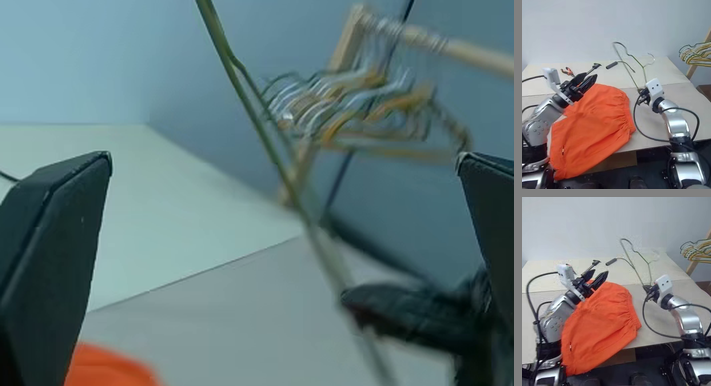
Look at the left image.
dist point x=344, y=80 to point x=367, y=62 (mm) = 53
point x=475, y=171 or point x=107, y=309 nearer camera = point x=475, y=171
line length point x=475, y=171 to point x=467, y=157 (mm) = 6
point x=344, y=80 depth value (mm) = 741
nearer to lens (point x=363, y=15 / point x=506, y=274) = point x=506, y=274
